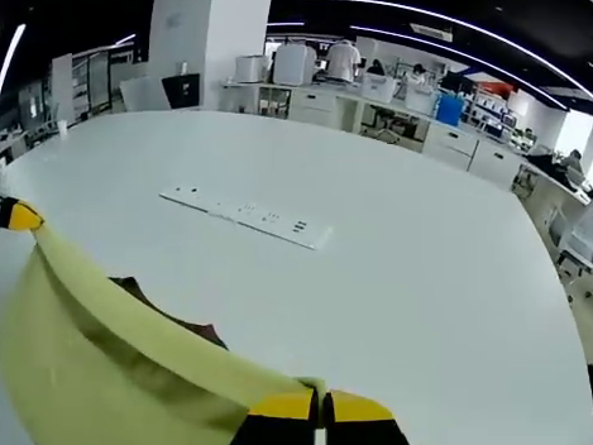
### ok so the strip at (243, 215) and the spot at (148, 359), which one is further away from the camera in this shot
the strip at (243, 215)

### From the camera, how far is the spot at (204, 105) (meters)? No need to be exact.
2.37 m

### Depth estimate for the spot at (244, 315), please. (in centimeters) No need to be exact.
23 cm

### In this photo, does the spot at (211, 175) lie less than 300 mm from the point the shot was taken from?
no

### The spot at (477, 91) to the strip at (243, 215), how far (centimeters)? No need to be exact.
606 cm

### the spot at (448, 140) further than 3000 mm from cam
no

